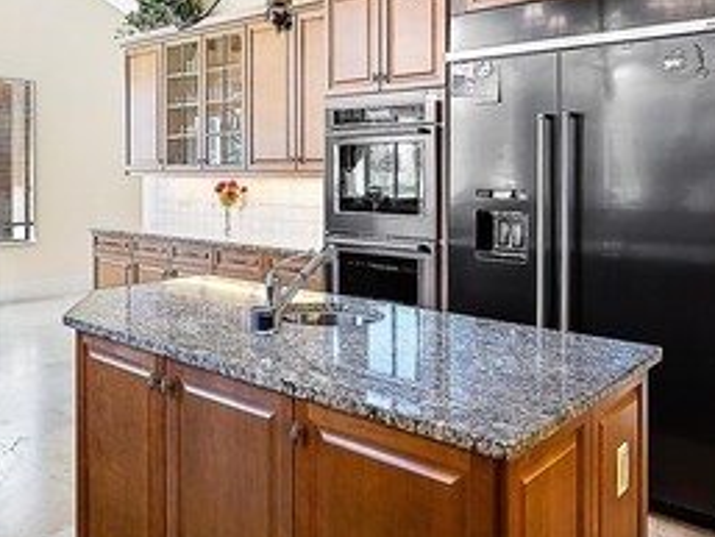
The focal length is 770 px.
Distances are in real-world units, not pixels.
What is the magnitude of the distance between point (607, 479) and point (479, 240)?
6.04ft

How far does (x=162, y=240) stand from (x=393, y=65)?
7.27 feet

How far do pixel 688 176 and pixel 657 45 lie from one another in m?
0.51

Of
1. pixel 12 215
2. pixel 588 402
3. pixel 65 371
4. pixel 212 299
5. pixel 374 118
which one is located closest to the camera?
pixel 588 402

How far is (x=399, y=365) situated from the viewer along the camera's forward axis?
1.89 m

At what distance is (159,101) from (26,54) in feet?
8.34

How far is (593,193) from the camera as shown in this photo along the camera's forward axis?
11.0ft

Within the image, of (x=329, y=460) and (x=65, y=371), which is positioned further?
(x=65, y=371)

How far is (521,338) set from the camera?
88.9 inches

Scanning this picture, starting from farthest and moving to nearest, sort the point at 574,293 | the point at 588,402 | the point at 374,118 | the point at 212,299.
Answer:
the point at 374,118 > the point at 574,293 > the point at 212,299 > the point at 588,402

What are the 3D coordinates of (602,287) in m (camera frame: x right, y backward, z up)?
(0.96, -3.38, -0.06)

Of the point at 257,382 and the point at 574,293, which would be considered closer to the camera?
the point at 257,382

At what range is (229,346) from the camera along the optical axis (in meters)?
1.96

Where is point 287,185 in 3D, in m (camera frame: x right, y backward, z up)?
(-0.50, -5.18, 0.58)

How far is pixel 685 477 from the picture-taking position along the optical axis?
11.0 feet

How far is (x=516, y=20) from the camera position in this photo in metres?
3.47

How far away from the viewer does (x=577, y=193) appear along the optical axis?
11.1 feet

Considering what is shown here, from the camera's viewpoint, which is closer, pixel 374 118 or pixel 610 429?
pixel 610 429

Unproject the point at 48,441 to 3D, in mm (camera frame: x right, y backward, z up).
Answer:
(-1575, -3772, -867)

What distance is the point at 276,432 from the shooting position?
5.94 feet

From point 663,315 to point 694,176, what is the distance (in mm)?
552

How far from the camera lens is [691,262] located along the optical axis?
10.5 ft

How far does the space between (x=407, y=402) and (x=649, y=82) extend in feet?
6.92
